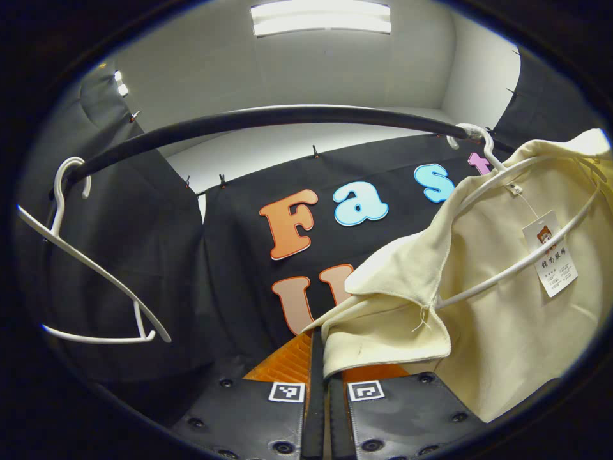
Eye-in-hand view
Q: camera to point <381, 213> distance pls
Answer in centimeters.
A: 79.0
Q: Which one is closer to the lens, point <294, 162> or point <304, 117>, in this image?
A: point <304, 117>
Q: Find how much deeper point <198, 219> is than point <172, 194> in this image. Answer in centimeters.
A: 21.1
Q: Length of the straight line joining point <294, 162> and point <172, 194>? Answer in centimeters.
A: 66.5
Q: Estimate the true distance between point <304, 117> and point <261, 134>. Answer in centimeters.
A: 182.7
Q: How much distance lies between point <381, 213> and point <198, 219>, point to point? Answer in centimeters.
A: 93.7
